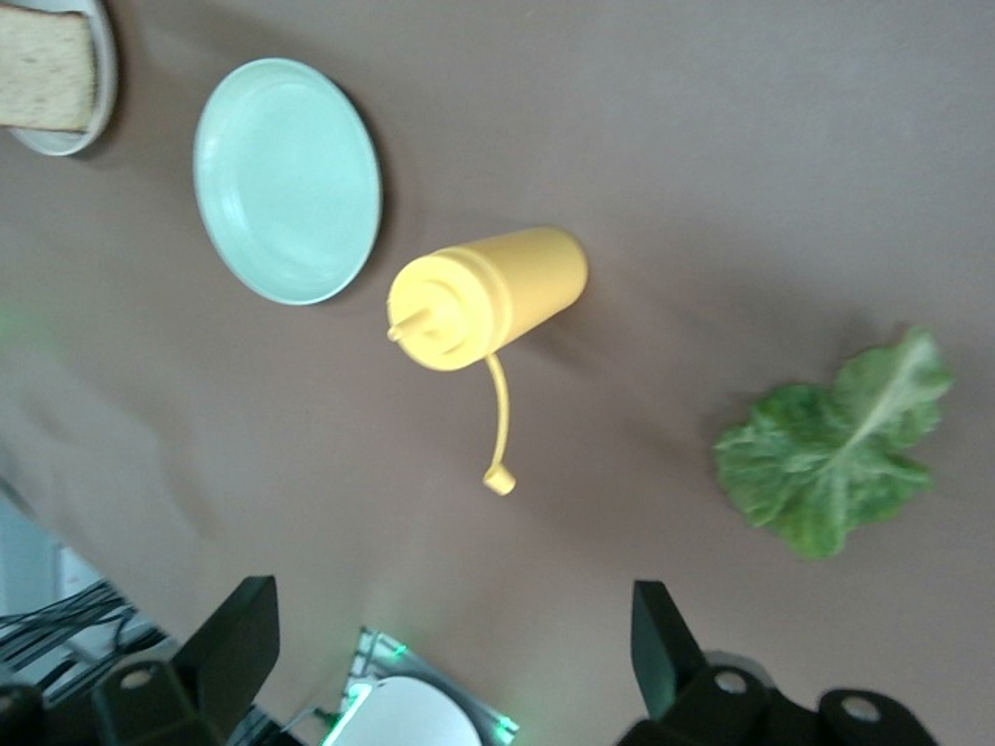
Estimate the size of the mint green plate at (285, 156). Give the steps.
Real size ~ 19.8 cm
Edges: (287, 59), (287, 302)
Size in pixels = 302 - 59 = 243 px
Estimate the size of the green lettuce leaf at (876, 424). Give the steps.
Real size ~ 15.6 cm
Edges: (744, 511), (951, 375)
Size in pixels = sqrt((951 - 744)**2 + (511 - 375)**2) = 248 px
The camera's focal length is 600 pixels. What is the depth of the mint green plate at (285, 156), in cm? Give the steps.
Depth = focal length * real size / size in pixels = 600 * 19.8 / 243 = 48.9 cm
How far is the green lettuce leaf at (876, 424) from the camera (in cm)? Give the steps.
Depth = focal length * real size / size in pixels = 600 * 15.6 / 248 = 37.7 cm
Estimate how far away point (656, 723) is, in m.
0.088
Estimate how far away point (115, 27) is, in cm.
56.3
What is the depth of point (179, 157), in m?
0.578
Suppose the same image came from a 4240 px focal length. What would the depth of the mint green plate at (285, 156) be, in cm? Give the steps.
Depth = focal length * real size / size in pixels = 4240 * 19.8 / 243 = 345.5 cm
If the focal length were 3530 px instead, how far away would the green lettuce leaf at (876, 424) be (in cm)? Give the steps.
Depth = focal length * real size / size in pixels = 3530 * 15.6 / 248 = 222.0 cm
